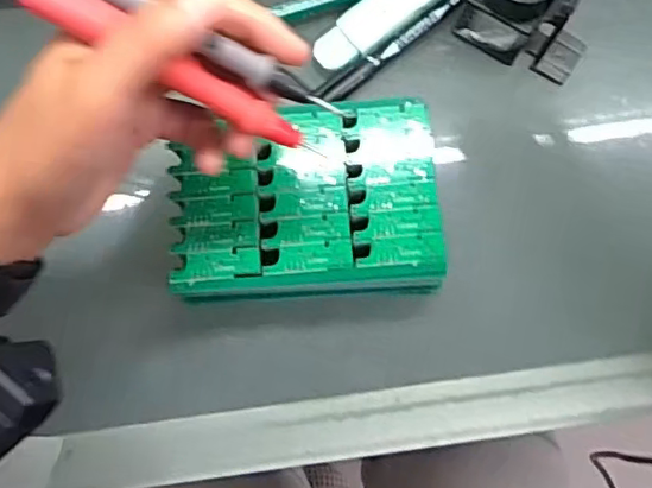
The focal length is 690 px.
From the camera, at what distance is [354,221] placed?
332 mm

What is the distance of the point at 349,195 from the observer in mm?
332

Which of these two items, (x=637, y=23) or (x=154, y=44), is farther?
(x=637, y=23)

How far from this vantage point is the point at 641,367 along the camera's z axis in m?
0.363

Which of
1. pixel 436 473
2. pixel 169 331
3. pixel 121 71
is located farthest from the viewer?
pixel 436 473

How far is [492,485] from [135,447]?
401mm

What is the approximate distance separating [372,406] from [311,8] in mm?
216

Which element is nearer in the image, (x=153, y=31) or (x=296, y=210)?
(x=153, y=31)

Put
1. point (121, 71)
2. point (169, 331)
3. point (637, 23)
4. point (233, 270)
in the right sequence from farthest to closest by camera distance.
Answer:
point (637, 23) > point (169, 331) > point (233, 270) > point (121, 71)

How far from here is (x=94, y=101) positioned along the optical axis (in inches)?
8.81

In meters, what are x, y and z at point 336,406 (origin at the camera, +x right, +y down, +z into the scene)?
(0.005, 0.081, 0.354)

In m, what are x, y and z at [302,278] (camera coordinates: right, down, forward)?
(-0.012, 0.016, 0.324)

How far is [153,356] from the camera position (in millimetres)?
353

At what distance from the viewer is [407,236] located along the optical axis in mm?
328

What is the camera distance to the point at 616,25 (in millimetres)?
396

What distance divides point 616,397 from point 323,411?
14.7 cm

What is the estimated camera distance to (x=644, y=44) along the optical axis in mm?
390

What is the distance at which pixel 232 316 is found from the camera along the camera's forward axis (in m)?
0.351

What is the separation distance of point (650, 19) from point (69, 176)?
33.2 cm

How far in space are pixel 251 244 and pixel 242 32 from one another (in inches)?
4.43

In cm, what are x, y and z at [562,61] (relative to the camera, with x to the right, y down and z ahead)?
(13.0, -10.2, 38.1)

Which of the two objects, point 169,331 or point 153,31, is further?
point 169,331

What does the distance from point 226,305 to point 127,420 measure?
0.074m
